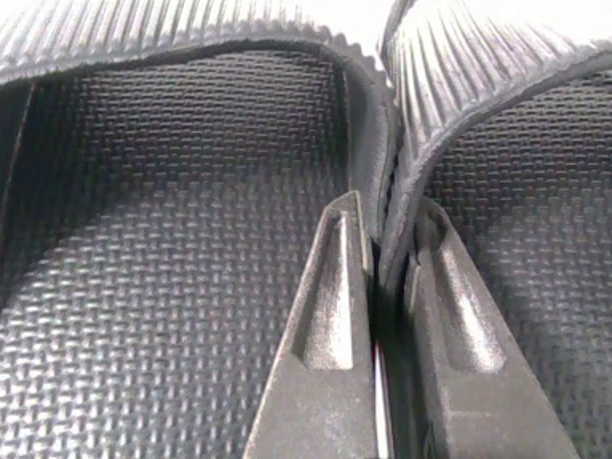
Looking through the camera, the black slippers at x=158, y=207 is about 0.19 m away.
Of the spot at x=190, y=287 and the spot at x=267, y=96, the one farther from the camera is the spot at x=267, y=96.
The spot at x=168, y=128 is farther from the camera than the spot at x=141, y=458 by 0.05 m.
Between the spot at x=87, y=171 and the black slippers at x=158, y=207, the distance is 0.03 m.
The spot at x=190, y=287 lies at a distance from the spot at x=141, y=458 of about 0.05 m.
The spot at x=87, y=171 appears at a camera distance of 0.20 m.
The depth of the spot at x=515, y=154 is 0.19 m.
